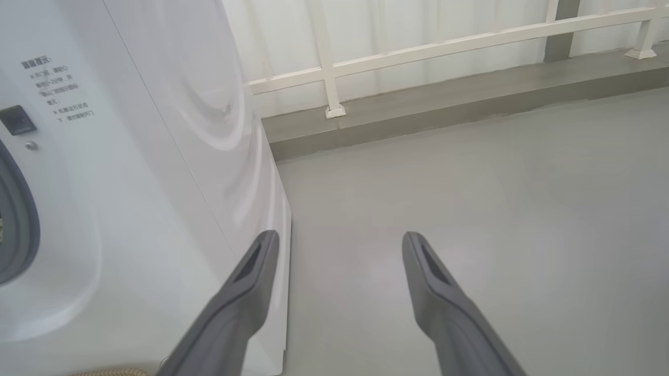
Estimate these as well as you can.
What's the camera depth reading for the spot at pixel [333, 332]?
Around 54.7 cm.

What's the camera depth reading for the white railing at [433, 50]?
Around 113.6 cm.

What's the camera depth reading for the grey gasket at [18, 203]?
Around 28.7 cm.

What's the camera depth reading for the spot at pixel [635, 148]?
Around 82.9 cm.

What's the camera depth reading for the spot at pixel [412, 125]?
Around 112.1 cm.

What's the camera depth reading for the spot at pixel [250, 151]?
Around 56.8 cm.

how far apart the white railing at [433, 50] and the spot at pixel [48, 130]
Straight line: 114.2 cm.

